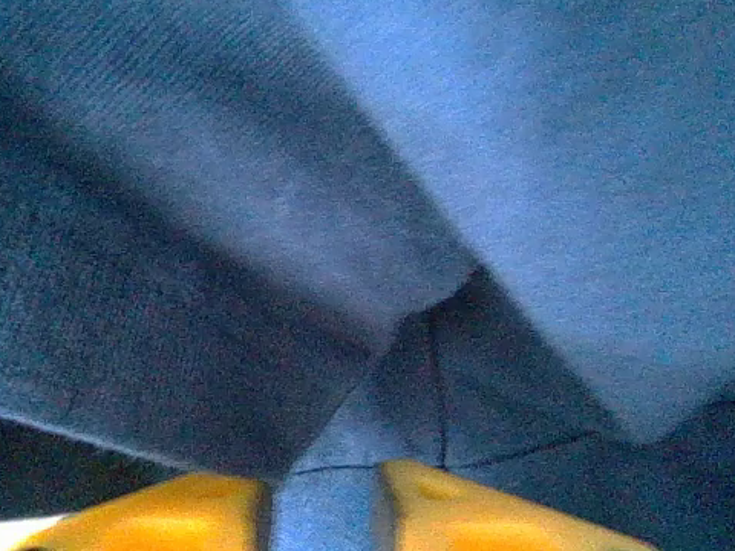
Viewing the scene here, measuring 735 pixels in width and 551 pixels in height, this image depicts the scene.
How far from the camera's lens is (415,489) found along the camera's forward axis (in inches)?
3.15

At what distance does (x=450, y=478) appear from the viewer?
0.083 meters

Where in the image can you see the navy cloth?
[288, 136]

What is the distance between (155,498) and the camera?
74mm

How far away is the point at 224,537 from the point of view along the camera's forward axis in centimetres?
6.6

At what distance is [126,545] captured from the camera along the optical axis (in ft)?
0.219

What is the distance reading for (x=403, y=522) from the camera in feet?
0.232
